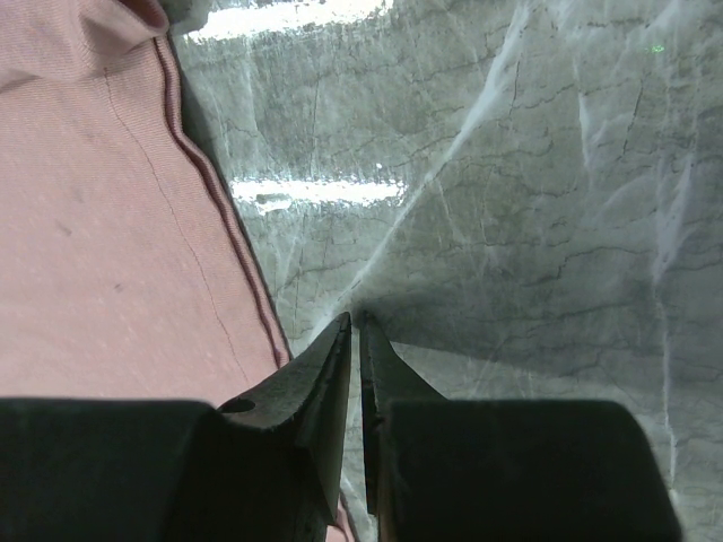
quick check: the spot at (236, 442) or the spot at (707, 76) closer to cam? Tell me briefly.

The spot at (236, 442), by the look of it.

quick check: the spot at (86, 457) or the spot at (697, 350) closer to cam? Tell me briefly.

The spot at (86, 457), by the look of it.

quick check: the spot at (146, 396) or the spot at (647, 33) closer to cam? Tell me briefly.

The spot at (647, 33), by the look of it.

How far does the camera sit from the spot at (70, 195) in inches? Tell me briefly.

I'd say 6.8 in.

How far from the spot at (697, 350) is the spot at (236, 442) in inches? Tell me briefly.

approx 4.7 in

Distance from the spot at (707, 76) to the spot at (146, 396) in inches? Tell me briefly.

Around 10.2 in, point to point.

